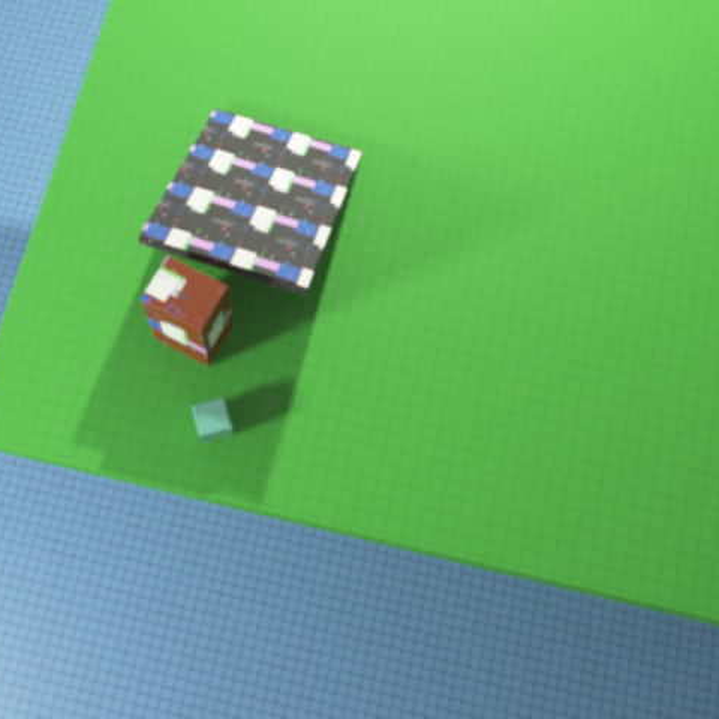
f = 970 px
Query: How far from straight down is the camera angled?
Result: Roughly 18°
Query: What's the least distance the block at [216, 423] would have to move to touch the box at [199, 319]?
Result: Roughly 43 mm
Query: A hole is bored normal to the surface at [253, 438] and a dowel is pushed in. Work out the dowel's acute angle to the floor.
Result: Roughly 90°
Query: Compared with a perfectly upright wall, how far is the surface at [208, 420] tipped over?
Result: Roughly 90°
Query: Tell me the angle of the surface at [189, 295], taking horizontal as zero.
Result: Roughly 0°
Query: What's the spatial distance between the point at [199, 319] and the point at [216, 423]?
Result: Roughly 115 mm
